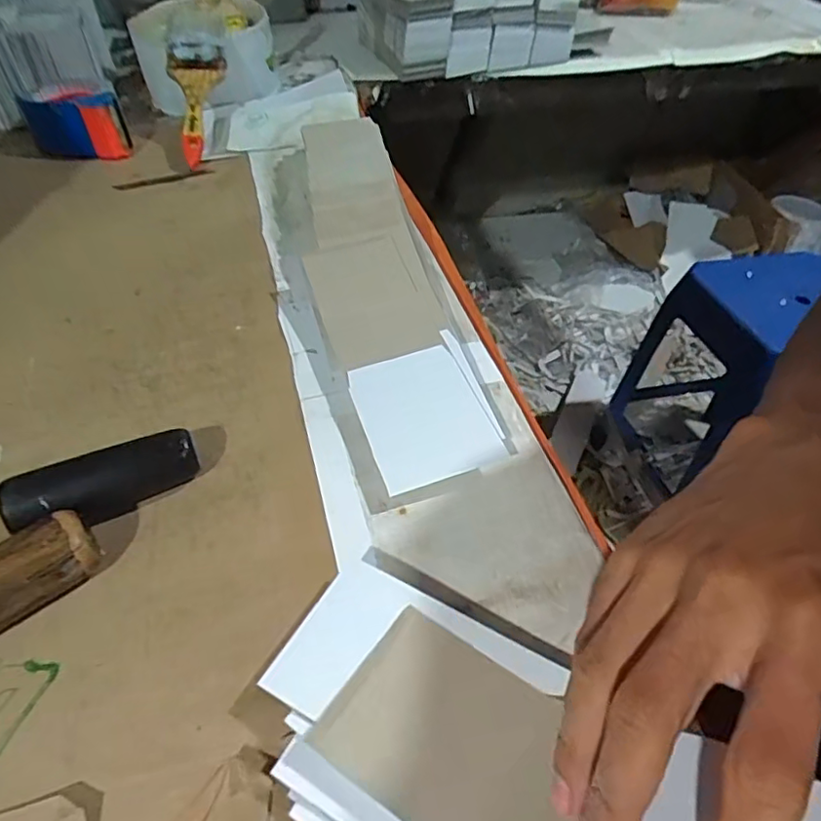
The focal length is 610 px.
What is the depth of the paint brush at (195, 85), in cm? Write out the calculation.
Edge pixels: (194, 41), (194, 171)
Real size parallel to the image plane ≈ 15.0 cm
Apparent size = 171 − 41 = 130 px
Distance = focal length × real size ÷ apparent size = 610 × 15.0 ÷ 130 = 70.4 cm
